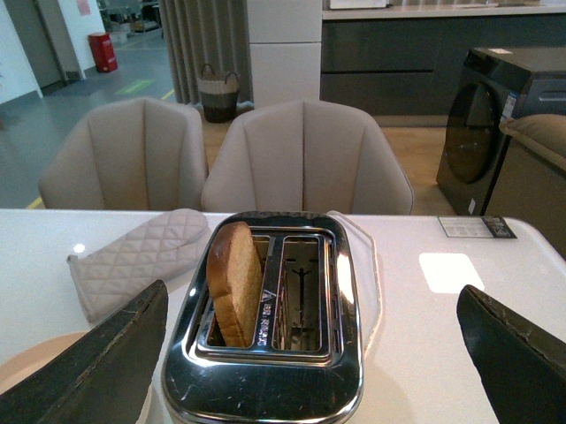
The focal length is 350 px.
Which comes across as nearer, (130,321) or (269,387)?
(130,321)

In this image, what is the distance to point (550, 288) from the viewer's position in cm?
57.6

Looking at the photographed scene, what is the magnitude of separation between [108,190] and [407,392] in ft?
2.958

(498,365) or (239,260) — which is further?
(239,260)

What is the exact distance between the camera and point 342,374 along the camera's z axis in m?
0.246

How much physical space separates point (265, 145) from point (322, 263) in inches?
23.53

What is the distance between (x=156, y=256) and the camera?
1.986 ft

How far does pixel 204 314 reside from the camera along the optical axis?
295mm

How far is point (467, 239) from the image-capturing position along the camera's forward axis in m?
0.682

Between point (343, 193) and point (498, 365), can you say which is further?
point (343, 193)

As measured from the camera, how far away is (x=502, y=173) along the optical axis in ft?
5.299

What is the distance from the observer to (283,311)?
33.0 centimetres

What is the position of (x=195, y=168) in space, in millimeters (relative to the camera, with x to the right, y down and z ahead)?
(-215, -119, 871)

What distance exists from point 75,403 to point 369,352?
1.539 feet

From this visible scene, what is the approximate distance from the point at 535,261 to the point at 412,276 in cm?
23.6

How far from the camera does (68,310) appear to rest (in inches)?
21.36

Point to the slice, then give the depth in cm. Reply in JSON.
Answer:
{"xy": [236, 283], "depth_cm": 30.6}

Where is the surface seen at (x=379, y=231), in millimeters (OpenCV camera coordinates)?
(196, 32, 712)
